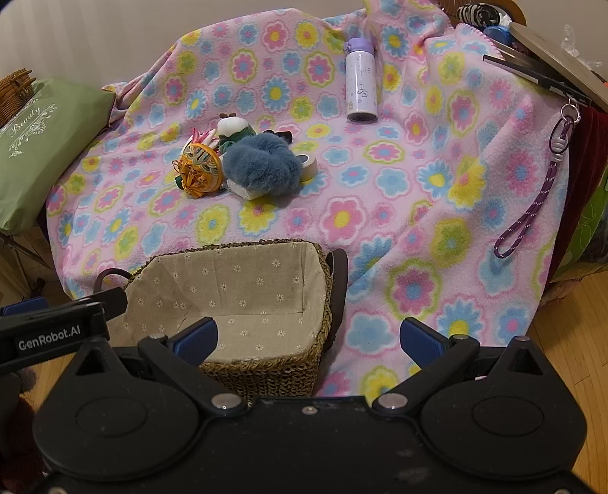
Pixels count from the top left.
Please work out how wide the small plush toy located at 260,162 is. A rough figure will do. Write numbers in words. Ten centimetres
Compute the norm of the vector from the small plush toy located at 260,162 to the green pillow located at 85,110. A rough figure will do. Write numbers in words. Fifty-seven centimetres
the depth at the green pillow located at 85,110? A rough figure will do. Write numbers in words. Forty-seven centimetres
